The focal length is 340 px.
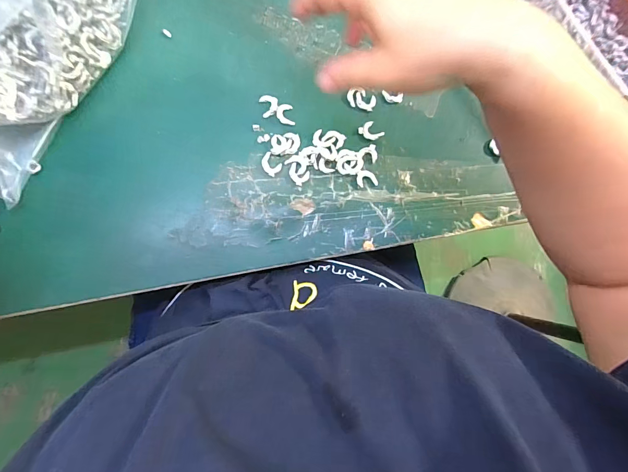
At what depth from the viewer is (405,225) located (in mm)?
311

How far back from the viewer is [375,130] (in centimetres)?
31.2

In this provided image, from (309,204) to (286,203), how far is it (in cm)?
2.0

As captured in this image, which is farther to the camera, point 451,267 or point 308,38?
point 451,267

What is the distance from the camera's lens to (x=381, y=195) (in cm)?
31.0

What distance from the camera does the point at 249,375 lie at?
16.6 centimetres

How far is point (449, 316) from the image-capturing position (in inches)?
7.55

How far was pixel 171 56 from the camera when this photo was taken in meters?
0.298

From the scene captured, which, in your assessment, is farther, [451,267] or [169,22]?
[451,267]

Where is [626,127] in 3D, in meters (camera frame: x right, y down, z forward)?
(0.162, -0.056, 0.176)

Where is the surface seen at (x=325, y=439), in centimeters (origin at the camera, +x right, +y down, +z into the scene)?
(0.5, 8.5, 14.1)

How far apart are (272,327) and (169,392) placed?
0.061m

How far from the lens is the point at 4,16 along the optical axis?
0.235 metres

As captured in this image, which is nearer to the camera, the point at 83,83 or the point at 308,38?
the point at 83,83

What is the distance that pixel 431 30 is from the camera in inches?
6.59

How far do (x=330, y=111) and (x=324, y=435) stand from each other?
258 millimetres

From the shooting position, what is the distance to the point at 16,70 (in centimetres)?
24.6

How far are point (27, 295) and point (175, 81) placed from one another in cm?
21.5

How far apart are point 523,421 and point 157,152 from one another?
305 mm

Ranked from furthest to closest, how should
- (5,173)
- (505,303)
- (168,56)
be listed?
(505,303) → (168,56) → (5,173)

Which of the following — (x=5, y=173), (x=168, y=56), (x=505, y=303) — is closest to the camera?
(x=5, y=173)

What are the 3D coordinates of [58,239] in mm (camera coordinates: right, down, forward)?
(-211, 3, 280)

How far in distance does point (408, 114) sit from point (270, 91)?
12.9 centimetres
